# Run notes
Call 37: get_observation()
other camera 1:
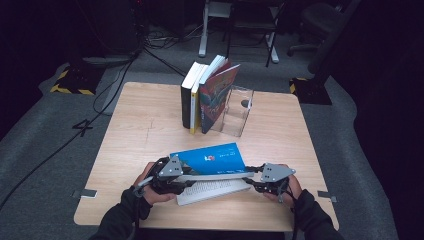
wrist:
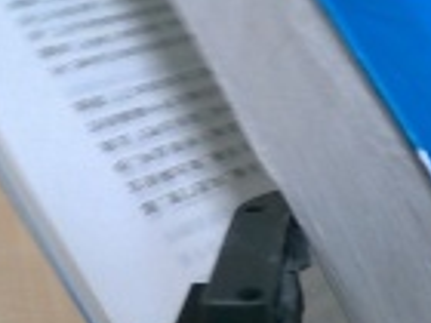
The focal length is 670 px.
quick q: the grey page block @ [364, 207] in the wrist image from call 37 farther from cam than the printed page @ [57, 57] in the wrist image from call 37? No.
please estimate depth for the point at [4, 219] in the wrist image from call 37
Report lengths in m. Close to 0.162 m.
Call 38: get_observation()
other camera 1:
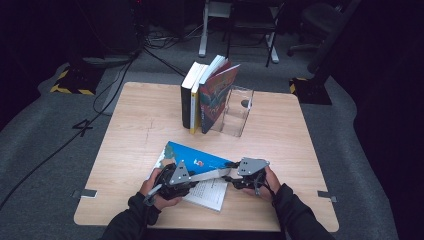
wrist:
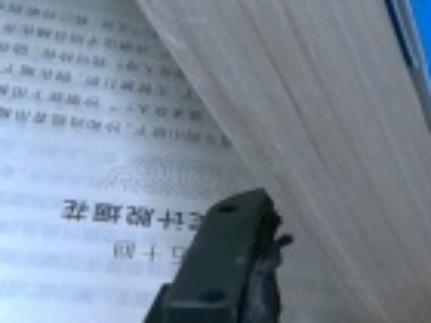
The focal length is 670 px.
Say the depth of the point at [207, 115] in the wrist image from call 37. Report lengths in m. Its depth is about 0.183 m.
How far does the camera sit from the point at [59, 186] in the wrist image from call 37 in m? Somewhere near 0.165 m.
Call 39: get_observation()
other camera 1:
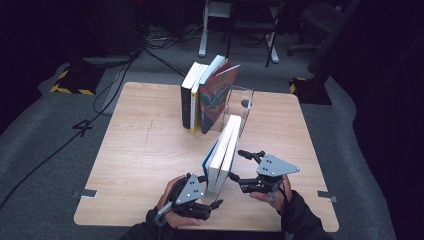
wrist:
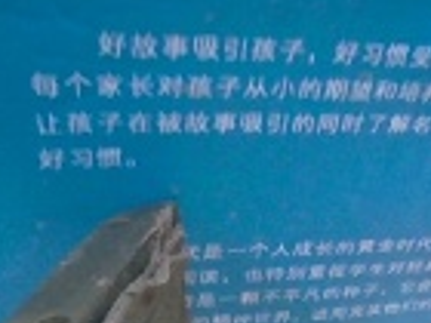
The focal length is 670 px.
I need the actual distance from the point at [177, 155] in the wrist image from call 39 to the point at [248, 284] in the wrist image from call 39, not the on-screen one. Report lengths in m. Close to 0.032 m.
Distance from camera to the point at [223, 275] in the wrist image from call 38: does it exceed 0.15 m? No.
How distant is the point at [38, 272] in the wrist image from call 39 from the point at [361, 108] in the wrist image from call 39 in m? Best guess: 0.054 m.
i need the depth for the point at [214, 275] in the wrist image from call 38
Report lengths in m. Its depth is about 0.079 m.
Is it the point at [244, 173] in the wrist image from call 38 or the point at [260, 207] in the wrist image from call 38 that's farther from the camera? Looks like the point at [244, 173] in the wrist image from call 38.
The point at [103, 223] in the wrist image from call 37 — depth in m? Roughly 0.160 m.
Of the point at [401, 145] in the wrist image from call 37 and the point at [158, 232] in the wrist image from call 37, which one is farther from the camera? The point at [158, 232] in the wrist image from call 37 is more distant.
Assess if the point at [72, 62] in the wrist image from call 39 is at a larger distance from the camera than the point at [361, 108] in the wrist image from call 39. No.
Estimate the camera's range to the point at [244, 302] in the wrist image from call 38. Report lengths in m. It's 0.078 m away.
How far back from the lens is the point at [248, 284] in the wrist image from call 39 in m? It's 0.112 m away.
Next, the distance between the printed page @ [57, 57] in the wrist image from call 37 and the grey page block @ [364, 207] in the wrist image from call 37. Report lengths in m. About 0.113 m.
